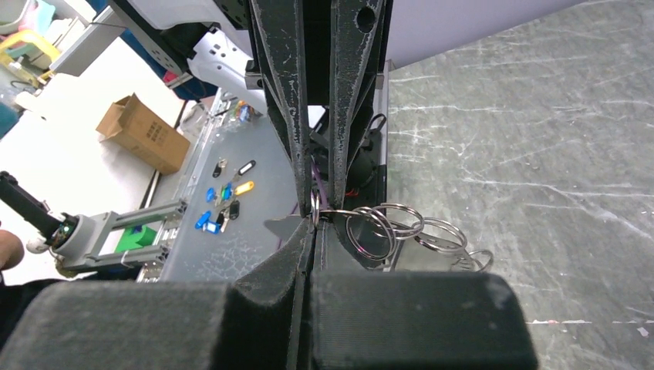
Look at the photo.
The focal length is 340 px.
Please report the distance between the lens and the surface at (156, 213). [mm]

823

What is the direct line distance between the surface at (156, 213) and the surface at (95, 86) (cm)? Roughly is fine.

237

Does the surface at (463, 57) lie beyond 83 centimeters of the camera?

No.

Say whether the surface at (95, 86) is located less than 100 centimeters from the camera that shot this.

No.

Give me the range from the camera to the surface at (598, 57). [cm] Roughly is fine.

48

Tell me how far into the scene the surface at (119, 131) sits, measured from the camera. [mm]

2402

